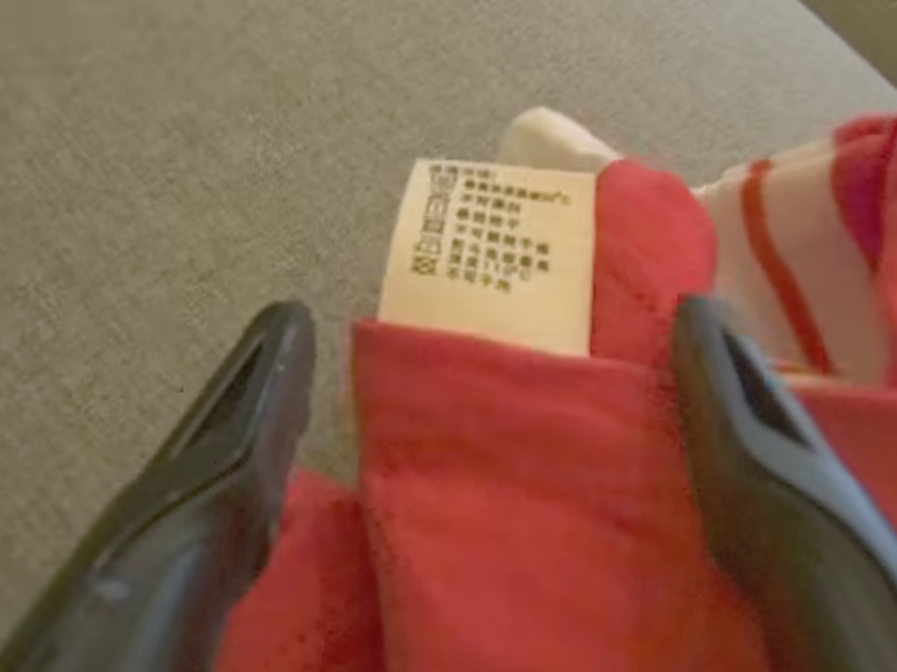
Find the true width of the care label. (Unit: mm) 26
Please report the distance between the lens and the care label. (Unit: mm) 113
